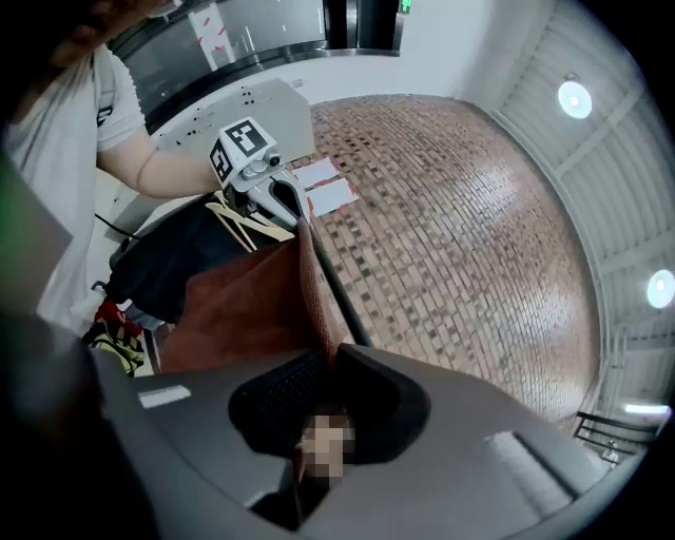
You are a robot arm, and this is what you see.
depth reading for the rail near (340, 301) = 293 millimetres.
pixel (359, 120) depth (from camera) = 1230 millimetres.
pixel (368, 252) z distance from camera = 884 millimetres.
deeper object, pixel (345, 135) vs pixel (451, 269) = Pixel (345, 135).
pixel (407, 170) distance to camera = 1043 millimetres.
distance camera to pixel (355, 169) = 1045 millimetres.
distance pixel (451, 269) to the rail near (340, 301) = 888 millimetres.
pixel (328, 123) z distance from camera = 1220 millimetres.
